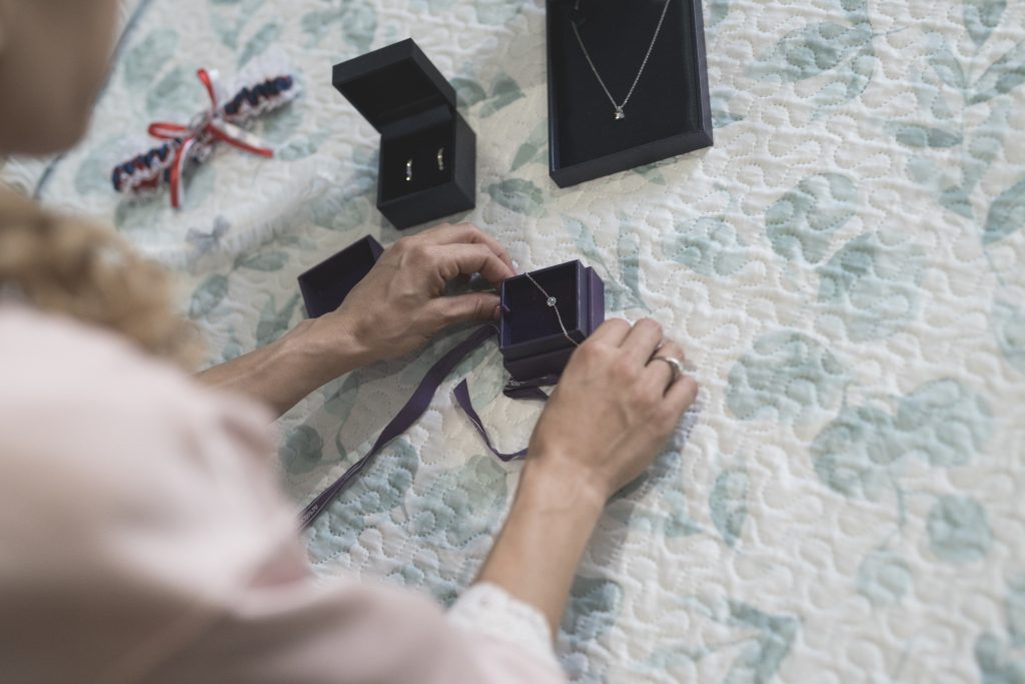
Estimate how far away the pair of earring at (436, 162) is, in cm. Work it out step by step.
Edges: (404, 172), (446, 161)
True size ≈ 4.8 cm
Apparent size = sqrt((446 - 404)^2 + (172 - 161)^2) = 43 px
Focal length ≈ 860 px
Depth = focal length * true size / apparent size = 860 * 4.8 / 43 = 96.0 cm
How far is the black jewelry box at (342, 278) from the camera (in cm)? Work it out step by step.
Edges: (302, 299), (383, 250)
True size ≈ 10.6 cm
Apparent size = sqrt((383 - 302)^2 + (299 - 250)^2) = 95 px
Depth = focal length * true size / apparent size = 860 * 10.6 / 95 = 96.0 cm
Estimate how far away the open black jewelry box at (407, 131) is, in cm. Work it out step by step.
Edges: (382, 47), (444, 217)
True size ≈ 20.2 cm
Apparent size = sqrt((444 - 382)^2 + (217 - 47)^2) = 181 px
Depth = focal length * true size / apparent size = 860 * 20.2 / 181 = 96.0 cm
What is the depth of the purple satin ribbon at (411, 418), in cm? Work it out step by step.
Edges: (488, 325), (307, 527)
True size ≈ 27.5 cm
Apparent size = sqrt((488 - 307)^2 + (527 - 325)^2) = 271 px
Depth = focal length * true size / apparent size = 860 * 27.5 / 271 = 87.3 cm
